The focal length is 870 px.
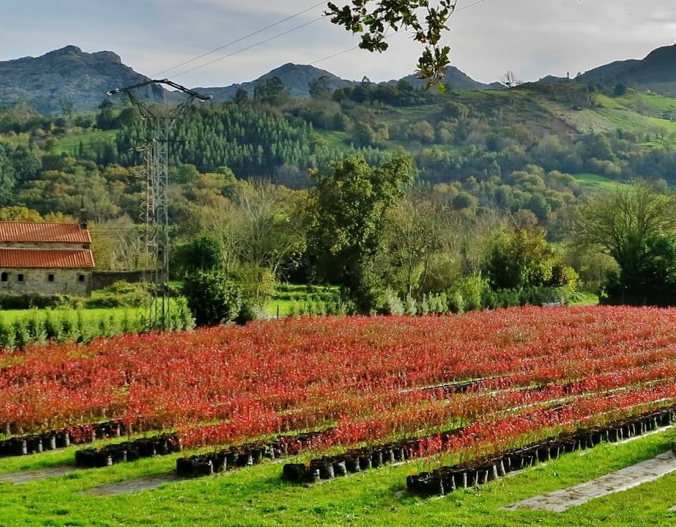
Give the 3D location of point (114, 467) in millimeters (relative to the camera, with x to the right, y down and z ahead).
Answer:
(-2914, 2664, 11497)

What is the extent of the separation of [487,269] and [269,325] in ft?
81.4

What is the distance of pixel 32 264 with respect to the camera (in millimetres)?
45948

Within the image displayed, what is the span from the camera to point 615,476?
1021 cm

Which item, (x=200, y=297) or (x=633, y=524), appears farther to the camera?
(x=200, y=297)

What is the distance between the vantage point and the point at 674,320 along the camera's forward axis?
1226 inches

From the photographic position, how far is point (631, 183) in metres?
55.6

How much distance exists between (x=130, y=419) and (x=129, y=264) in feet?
160

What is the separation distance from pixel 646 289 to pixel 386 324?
73.4ft

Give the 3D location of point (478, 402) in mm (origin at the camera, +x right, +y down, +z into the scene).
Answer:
(2420, 2397, 15042)

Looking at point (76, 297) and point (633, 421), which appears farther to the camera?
point (76, 297)

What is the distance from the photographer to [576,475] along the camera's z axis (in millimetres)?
10278

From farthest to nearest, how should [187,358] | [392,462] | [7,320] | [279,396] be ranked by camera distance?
1. [7,320]
2. [187,358]
3. [279,396]
4. [392,462]

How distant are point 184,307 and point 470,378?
14.1 metres

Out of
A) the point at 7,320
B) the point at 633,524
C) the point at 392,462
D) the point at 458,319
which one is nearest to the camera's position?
the point at 633,524

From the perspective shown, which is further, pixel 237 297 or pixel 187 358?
pixel 237 297

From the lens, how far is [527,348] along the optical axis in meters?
23.8

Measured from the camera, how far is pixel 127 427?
14.0 metres

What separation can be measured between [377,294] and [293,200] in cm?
2255

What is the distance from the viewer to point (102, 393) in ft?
54.5

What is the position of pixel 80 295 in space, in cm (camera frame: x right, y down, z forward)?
(-1359, 169, 4621)

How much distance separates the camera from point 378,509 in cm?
907

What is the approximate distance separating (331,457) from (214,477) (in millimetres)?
1461
